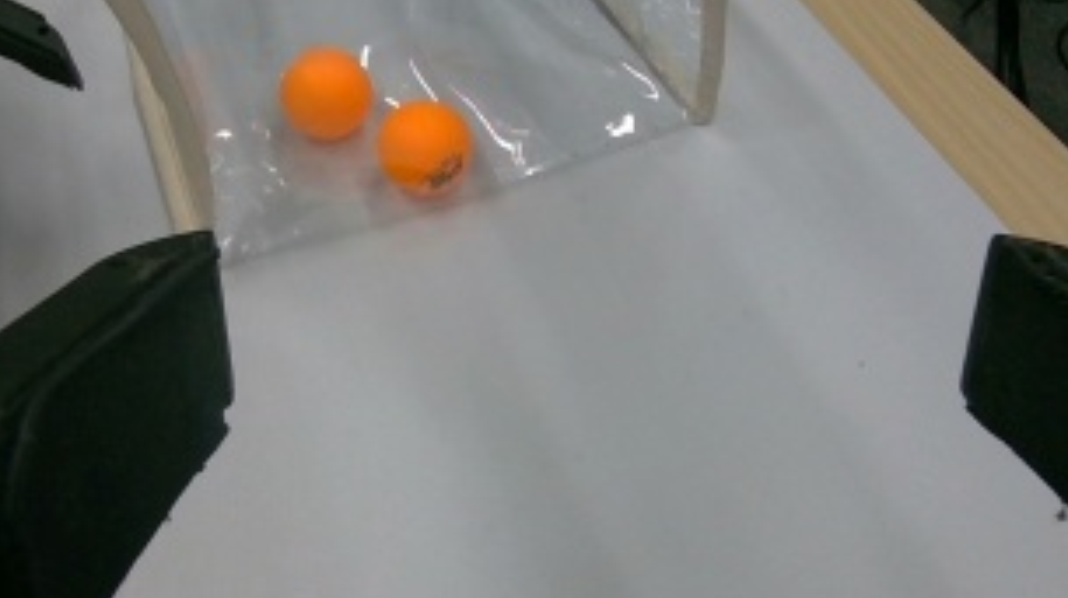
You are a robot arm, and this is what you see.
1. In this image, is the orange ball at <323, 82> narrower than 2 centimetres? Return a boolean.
False
